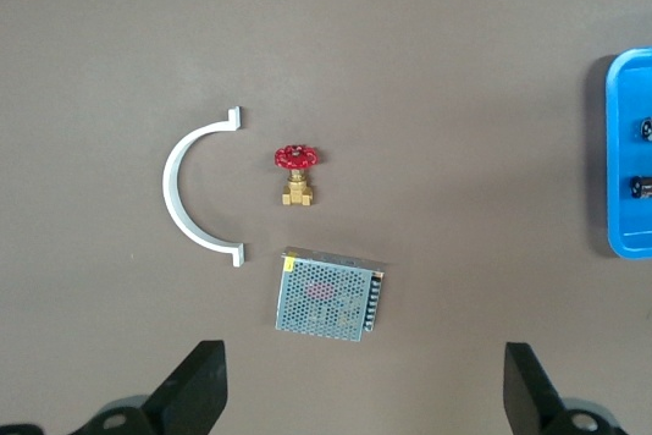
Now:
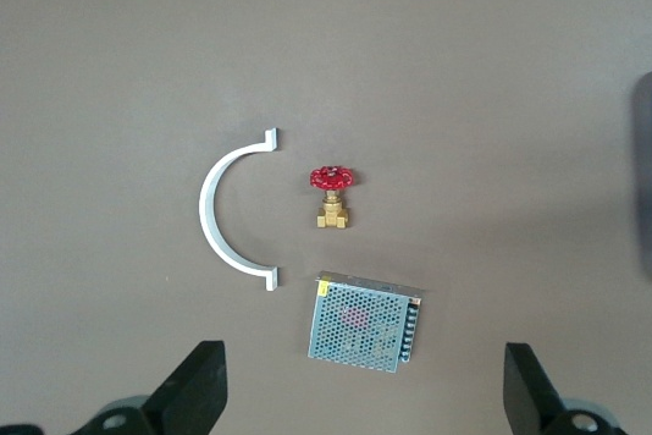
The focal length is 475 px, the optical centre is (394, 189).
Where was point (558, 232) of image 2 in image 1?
[513, 208]
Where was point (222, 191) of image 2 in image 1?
[186, 169]
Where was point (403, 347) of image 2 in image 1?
[367, 317]
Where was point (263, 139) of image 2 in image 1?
[226, 118]
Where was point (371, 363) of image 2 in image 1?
[337, 333]
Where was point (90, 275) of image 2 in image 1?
[52, 253]
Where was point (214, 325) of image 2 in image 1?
[181, 300]
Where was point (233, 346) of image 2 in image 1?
[202, 319]
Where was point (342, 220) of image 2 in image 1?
[307, 198]
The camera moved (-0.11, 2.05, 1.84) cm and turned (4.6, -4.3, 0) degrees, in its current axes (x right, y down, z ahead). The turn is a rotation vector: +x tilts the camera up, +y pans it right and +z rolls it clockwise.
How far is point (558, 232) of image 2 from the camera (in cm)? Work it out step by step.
Match in image 1: (513, 208)
Lens distortion: small
Without the rotation = (513, 208) rotated by (-4.6, 4.3, 0) degrees = (553, 247)
Shift in y = 247 - 232 = 15 px
Pixels from centre = 247 - 189 = 58 px
Depth = (focal length * move down - pixels from centre * move ahead) / shift = (475 * 2.05 - 58 * 1.84) / 15 = (973.75 - 106.72) / 15 = 867.03 / 15 = 57.8 cm
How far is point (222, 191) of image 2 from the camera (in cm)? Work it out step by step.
Match in image 1: (186, 169)
Lens distortion: small
Without the rotation = (186, 169) rotated by (-4.6, 4.3, 0) degrees = (227, 207)
Shift in y = 207 - 191 = 16 px
Pixels from centre = 207 - 189 = 18 px
Depth = (focal length * move down - pixels from centre * move ahead) / shift = (475 * 2.05 - 18 * 1.84) / 16 = (973.75 - 33.12) / 16 = 940.63 / 16 = 58.8 cm
